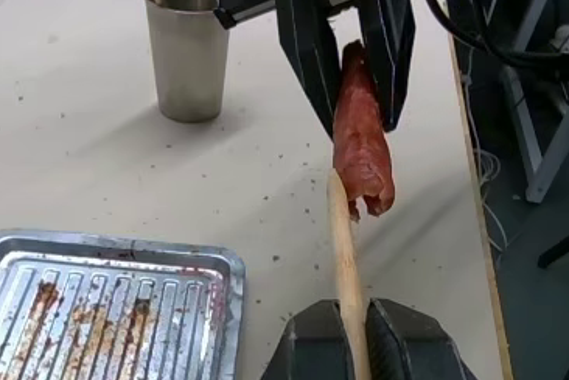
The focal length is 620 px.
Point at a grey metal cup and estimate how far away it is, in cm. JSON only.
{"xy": [188, 38], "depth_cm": 39.5}
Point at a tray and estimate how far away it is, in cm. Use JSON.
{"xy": [115, 330], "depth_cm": 30.5}
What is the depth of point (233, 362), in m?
0.290
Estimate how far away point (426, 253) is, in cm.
38.1
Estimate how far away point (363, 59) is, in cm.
22.3
